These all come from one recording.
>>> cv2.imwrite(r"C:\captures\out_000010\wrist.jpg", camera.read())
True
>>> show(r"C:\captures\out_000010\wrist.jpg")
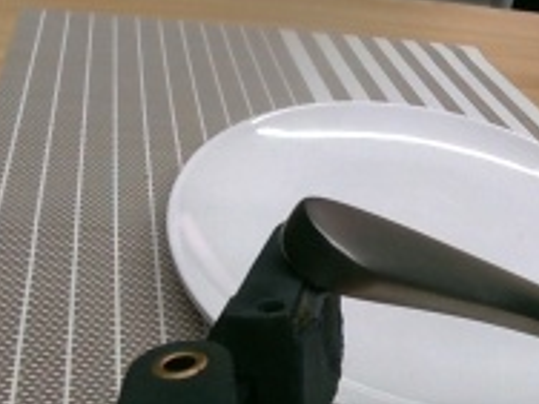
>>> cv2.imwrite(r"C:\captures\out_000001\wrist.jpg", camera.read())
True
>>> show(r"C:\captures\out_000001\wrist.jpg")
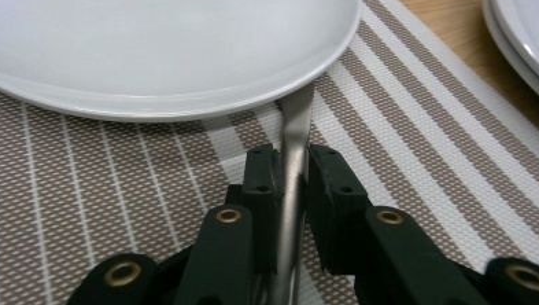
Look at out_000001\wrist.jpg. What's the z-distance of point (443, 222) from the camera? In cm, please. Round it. Estimated at 12 centimetres.
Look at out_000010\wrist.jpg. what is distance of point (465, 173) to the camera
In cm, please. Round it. Approximately 29 centimetres.
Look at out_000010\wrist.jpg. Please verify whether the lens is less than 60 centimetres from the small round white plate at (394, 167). Yep
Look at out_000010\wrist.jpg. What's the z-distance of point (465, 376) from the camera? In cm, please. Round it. About 19 centimetres from the camera.
